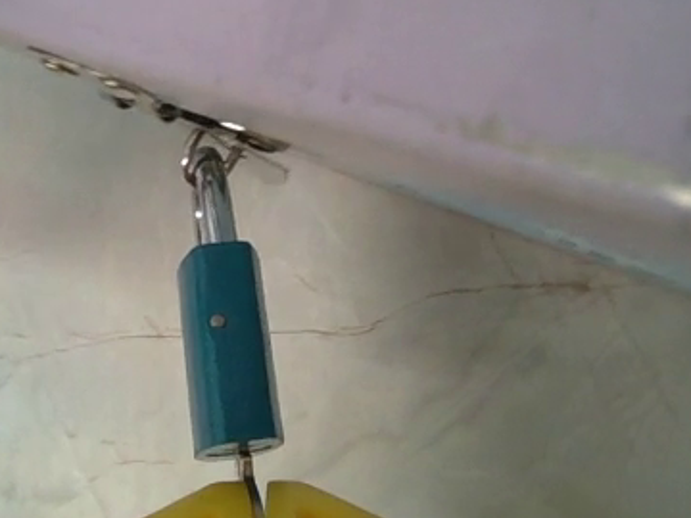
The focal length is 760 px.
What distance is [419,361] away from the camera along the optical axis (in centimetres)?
12.5

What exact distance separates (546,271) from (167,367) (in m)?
0.087

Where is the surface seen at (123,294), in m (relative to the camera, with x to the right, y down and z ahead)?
(-0.055, 0.009, 0.182)

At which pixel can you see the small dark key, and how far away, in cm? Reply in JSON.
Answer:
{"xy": [250, 474], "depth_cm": 9.0}

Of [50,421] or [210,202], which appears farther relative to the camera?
[50,421]

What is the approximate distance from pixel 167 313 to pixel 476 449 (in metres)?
0.082

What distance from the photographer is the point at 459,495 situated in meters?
0.116

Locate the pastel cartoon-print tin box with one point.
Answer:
[505, 8]

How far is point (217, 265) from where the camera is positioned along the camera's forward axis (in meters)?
0.091

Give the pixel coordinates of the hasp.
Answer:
(219, 144)

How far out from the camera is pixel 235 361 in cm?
8.8

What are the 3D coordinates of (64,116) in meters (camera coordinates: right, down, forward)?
(-0.088, -0.045, 0.225)

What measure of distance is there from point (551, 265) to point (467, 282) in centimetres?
1.4

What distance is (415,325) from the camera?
127mm

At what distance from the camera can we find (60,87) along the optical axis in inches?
9.09

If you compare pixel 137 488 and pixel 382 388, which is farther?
pixel 137 488

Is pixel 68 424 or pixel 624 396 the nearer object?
pixel 624 396

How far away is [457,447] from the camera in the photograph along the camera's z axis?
0.386 ft

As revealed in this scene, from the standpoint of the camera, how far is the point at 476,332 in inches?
4.74

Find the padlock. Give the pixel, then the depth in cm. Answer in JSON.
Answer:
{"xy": [227, 355], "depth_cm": 8.8}

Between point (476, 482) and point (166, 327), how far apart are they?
0.270 ft
